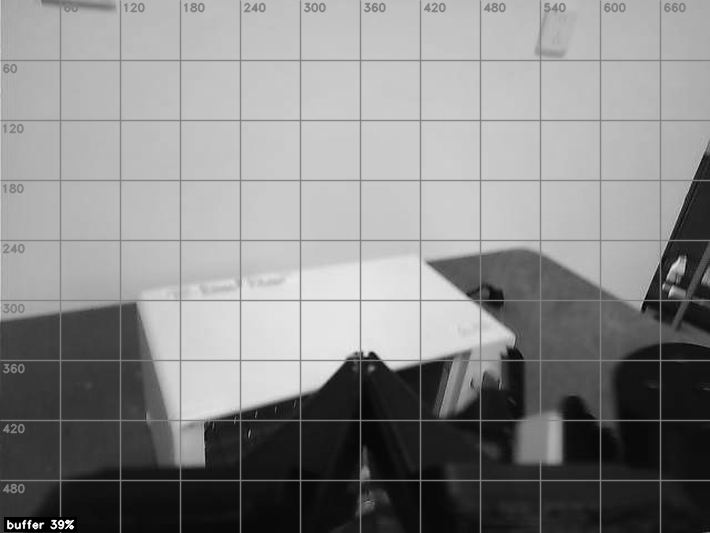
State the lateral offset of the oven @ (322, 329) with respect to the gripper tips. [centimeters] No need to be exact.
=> 4 centimeters to the left
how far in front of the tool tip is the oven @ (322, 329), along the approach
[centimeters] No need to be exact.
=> 36 centimeters
